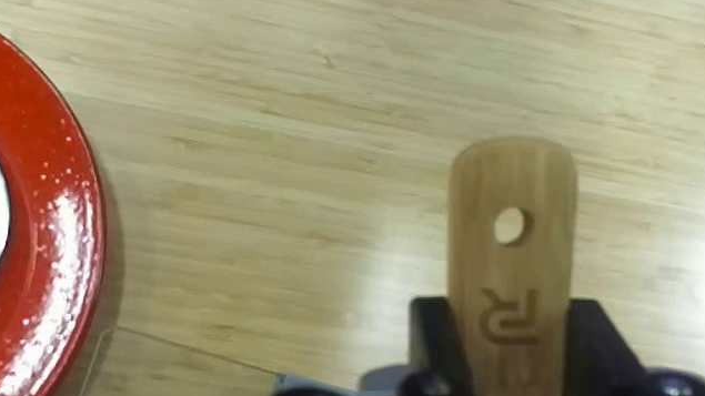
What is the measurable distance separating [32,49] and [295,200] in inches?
6.10

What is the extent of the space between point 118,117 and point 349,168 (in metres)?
0.12

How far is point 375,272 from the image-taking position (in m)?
0.43

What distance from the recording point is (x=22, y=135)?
15.58 inches

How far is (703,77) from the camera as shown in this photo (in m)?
0.51

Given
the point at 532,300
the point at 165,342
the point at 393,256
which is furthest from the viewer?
the point at 393,256

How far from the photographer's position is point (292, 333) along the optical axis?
1.345 feet

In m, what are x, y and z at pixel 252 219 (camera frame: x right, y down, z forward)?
(-0.052, 0.011, 0.423)

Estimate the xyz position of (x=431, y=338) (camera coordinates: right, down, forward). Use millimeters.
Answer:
(14, 26, 146)

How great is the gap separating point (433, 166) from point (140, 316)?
0.575ft

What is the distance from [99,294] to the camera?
39.7cm

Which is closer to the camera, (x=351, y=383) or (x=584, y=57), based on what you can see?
(x=351, y=383)

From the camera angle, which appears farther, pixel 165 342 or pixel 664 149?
pixel 664 149

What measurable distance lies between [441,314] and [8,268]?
0.29 m

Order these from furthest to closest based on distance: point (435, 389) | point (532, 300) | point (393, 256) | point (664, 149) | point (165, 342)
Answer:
1. point (664, 149)
2. point (393, 256)
3. point (165, 342)
4. point (532, 300)
5. point (435, 389)

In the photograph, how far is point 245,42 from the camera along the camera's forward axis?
0.45 metres

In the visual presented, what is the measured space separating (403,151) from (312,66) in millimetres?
69

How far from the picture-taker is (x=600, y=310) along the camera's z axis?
0.16 m

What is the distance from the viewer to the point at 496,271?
6.08 inches

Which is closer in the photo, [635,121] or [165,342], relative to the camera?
[165,342]

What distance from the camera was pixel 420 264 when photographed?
1.423 feet

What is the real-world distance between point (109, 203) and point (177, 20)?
109mm

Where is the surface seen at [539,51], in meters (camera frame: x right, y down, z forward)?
(0.110, -0.086, 0.487)
